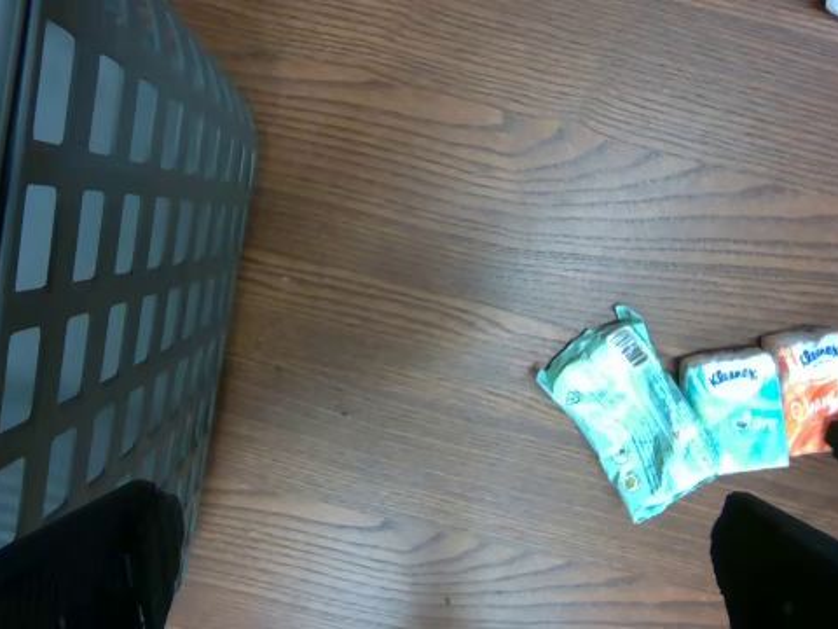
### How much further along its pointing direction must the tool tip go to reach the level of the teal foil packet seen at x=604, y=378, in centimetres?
Moving straight along its axis, the tool tip reaches the level of the teal foil packet seen at x=604, y=378 after 23cm.

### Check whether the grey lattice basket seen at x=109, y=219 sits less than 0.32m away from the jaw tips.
Yes.

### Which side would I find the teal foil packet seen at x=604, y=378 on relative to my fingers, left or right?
In the photo, the teal foil packet seen at x=604, y=378 is found to the right of the gripper.

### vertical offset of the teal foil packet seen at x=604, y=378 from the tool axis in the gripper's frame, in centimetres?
For the arm to point straight at the teal foil packet seen at x=604, y=378, its up/down shift in gripper coordinates is 12cm down.

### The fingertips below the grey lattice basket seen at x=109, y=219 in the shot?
Yes.

